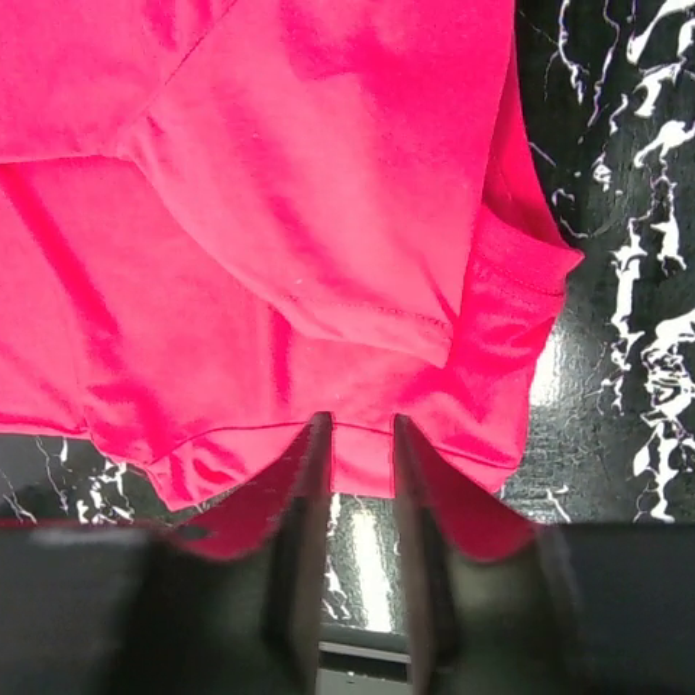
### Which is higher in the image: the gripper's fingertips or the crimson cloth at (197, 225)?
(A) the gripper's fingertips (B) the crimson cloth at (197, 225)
B

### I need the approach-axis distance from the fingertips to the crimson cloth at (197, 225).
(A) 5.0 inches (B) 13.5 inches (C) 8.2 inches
A

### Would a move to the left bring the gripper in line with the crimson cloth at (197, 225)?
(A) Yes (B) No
A

